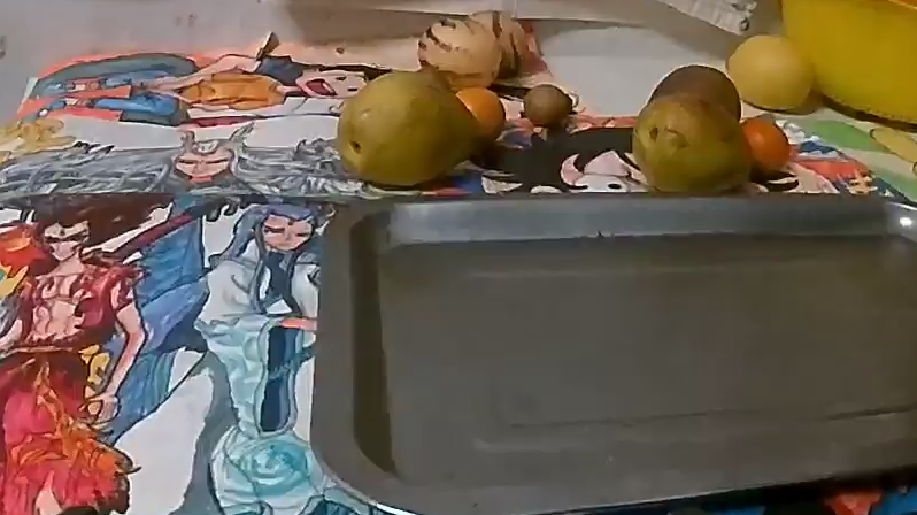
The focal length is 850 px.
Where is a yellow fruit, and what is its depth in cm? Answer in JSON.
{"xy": [405, 131], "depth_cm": 38.8}
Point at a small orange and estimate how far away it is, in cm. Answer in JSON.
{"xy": [768, 146], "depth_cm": 43.2}
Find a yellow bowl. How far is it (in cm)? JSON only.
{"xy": [908, 63], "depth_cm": 48.6}
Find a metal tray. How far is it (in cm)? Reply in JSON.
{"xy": [513, 364], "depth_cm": 28.5}
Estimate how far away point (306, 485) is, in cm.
22.8
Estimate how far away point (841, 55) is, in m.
0.519
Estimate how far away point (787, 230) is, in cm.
37.0
